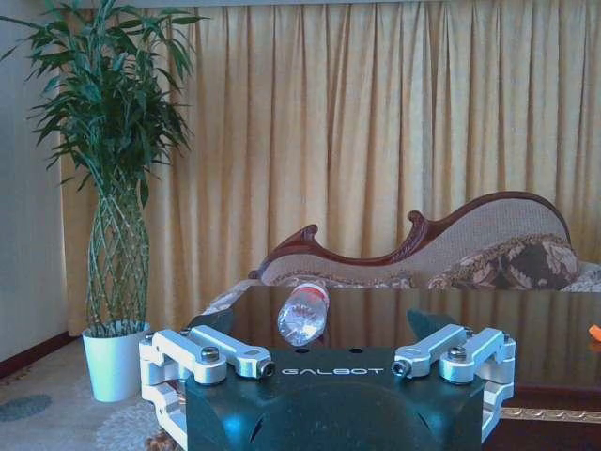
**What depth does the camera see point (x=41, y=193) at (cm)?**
244.0 cm

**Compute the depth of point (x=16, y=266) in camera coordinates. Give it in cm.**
224.9 cm

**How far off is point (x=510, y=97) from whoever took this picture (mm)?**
2454 mm

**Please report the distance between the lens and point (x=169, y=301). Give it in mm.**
2585 mm

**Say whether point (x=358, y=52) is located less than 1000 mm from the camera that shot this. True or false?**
false

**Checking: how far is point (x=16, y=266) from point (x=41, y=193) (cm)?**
50.8 cm

